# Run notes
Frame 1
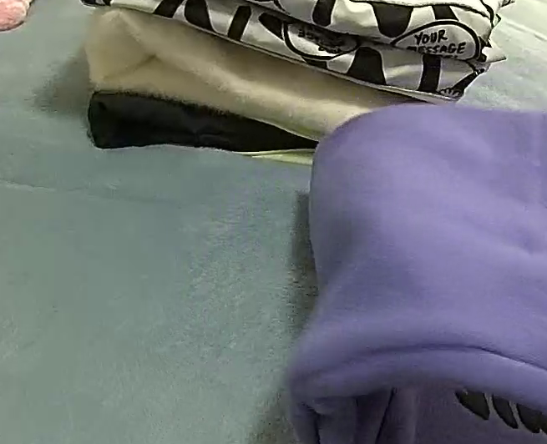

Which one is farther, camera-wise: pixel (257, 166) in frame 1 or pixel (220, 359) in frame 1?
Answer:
It's pixel (257, 166) in frame 1.
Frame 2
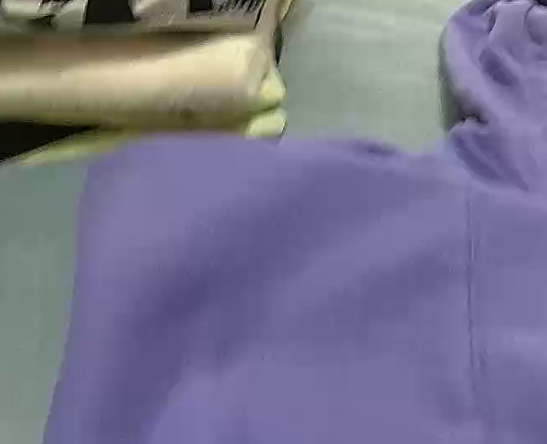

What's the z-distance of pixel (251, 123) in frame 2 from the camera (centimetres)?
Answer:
Maybe 26.2 cm.
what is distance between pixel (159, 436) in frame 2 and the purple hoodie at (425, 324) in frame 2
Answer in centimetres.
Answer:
My estimate is 9.2 cm.
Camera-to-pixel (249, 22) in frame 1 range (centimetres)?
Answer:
Roughly 30.4 cm.
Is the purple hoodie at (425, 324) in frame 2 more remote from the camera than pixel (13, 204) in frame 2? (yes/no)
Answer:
no
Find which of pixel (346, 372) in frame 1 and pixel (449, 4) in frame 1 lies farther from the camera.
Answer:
The farther one is pixel (449, 4) in frame 1.
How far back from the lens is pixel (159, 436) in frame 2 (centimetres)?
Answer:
13.1 cm, roughly.
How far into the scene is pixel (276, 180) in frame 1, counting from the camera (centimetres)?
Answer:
Pixel (276, 180) in frame 1 sits about 32.8 cm away.
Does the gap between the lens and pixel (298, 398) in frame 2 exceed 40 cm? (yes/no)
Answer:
no
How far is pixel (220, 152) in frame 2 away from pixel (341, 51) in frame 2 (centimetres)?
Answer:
roughly 19.3 cm
